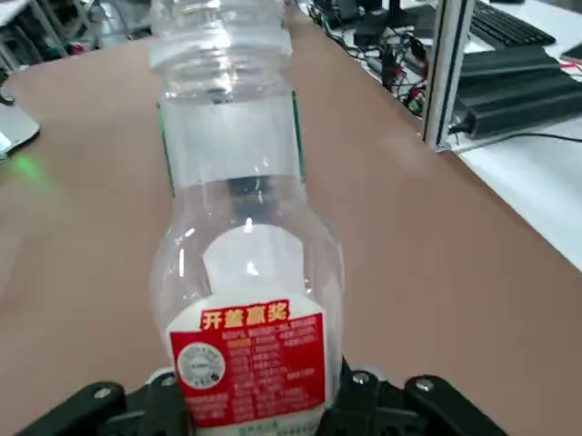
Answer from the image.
pixel (14,179) depth: 84.2 cm
depth excess of pixel (143,82) over pixel (396,304): 65.5 cm
pixel (358,63) farther than pixel (158,341) by: 51.9 cm
Euclidean pixel (463,284)–pixel (14,179): 99.4 cm
pixel (99,369) distance from pixel (358,63): 96.4 cm
pixel (463,284) observed depth: 49.2 cm
